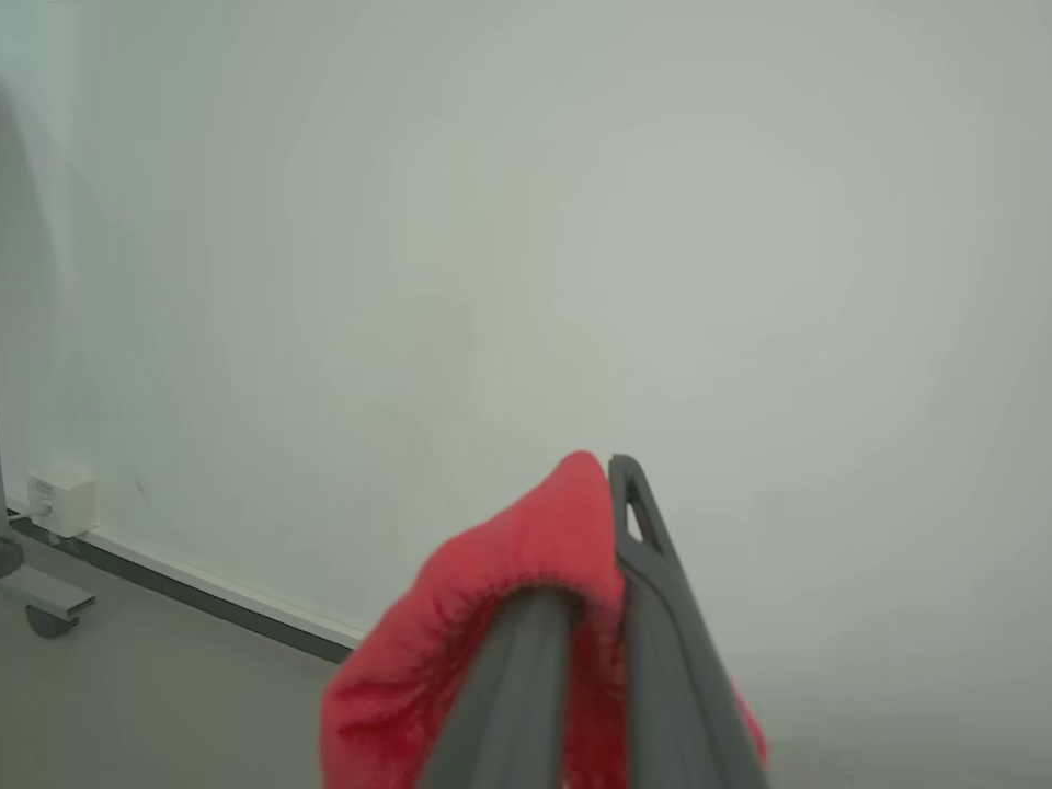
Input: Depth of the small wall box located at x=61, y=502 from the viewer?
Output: Approximately 79.9 centimeters.
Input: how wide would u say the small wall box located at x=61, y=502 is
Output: I'd estimate 9.8 centimeters.
